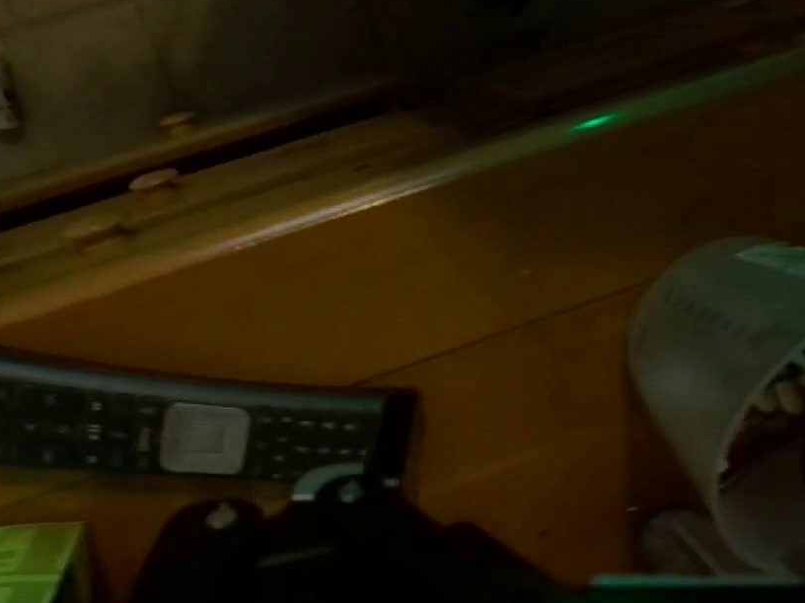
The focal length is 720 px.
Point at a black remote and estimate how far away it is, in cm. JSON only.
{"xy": [56, 414], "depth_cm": 30.1}
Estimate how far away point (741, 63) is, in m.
0.35
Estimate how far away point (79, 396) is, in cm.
30.0
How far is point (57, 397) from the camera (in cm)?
29.8
